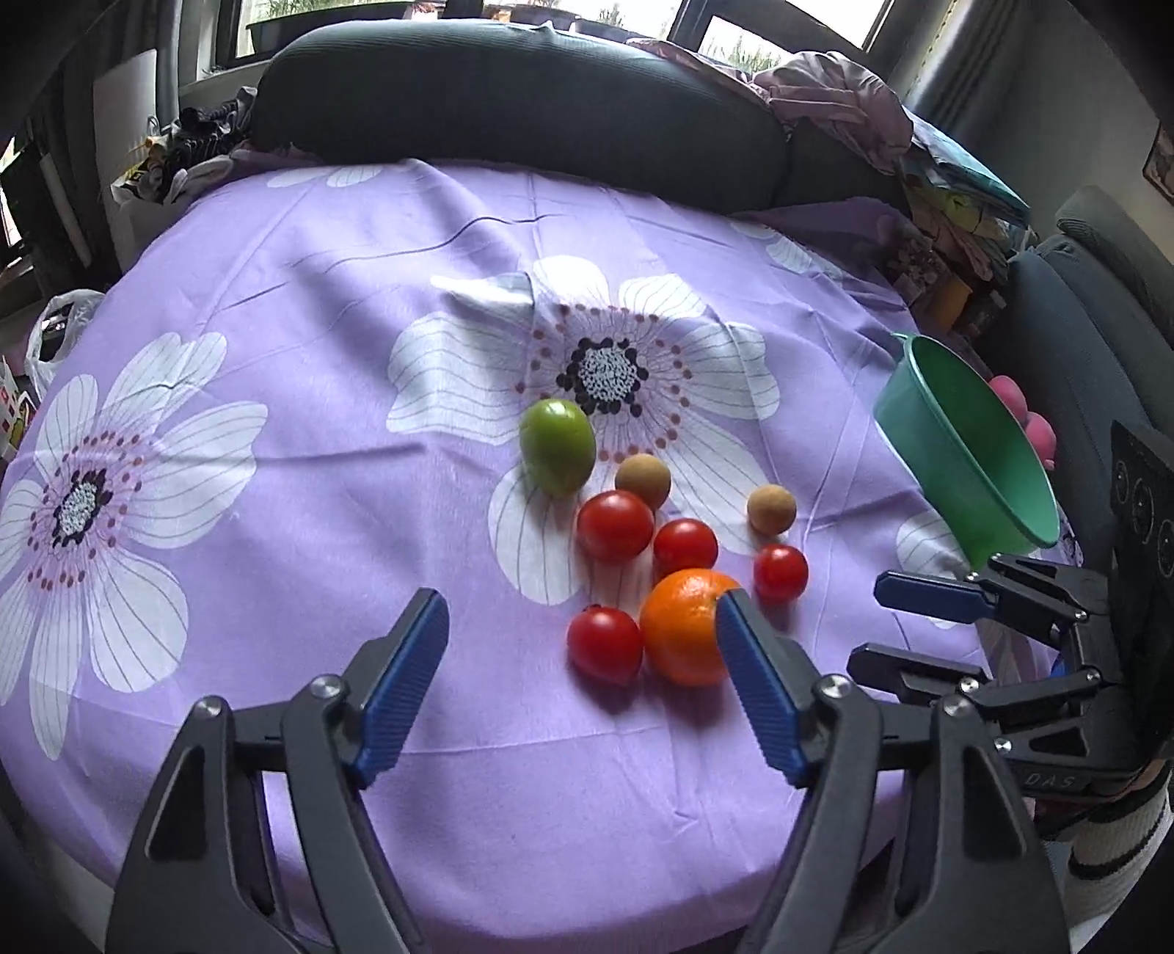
Operator: I'm curious how wide the green fruit is. [m] Tell me briefly.
Robot: Looks like 0.033 m.
Operator: Report the depth value at the green bowl. [m] Tell me briefly.
Robot: Depth: 0.195 m.
Operator: Taking depth into account, what's the distance between the green bowl located at x=968, y=455 and the dark sofa cushion located at x=513, y=96 in m? Tell me briefly.
Robot: They're about 0.582 m apart.
Operator: What's the distance to the green fruit from the camera position in m? Tell me briefly.
Robot: Close to 0.189 m.
Operator: Tell me how far into the scene the dark sofa cushion sits, measured from the camera. [m] Tell me briefly.
Robot: Somewhere near 0.390 m.
